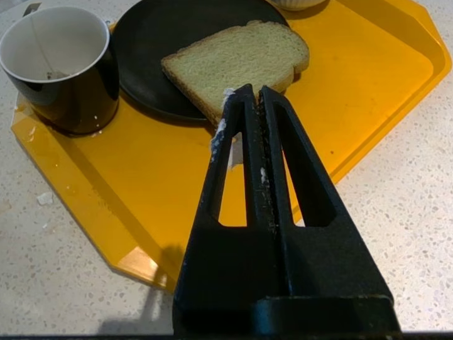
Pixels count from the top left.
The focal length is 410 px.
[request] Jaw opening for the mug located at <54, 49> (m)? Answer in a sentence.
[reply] To grasp the mug located at <54, 49>, the gripper must open about 0.113 m.
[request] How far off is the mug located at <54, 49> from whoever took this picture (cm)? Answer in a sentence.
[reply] The range from the camera to the mug located at <54, 49> is 38.1 cm.
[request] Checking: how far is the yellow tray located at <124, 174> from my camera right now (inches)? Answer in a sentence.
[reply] Seen from the camera, the yellow tray located at <124, 174> lies at a depth of 14.8 in.
